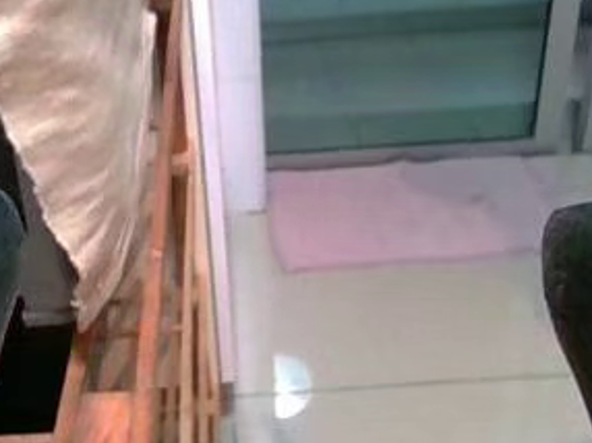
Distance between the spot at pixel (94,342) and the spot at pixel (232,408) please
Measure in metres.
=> Roughly 0.820 metres
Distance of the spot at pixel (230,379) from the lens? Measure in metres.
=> Roughly 1.080 metres
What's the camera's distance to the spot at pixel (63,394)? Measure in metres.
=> Roughly 0.337 metres
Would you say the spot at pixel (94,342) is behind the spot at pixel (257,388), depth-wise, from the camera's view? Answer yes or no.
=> No
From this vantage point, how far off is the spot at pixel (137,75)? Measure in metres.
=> Roughly 0.471 metres
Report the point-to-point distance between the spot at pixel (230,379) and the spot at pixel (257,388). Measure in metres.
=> Roughly 0.111 metres
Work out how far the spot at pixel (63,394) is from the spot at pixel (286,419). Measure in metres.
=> Roughly 0.826 metres
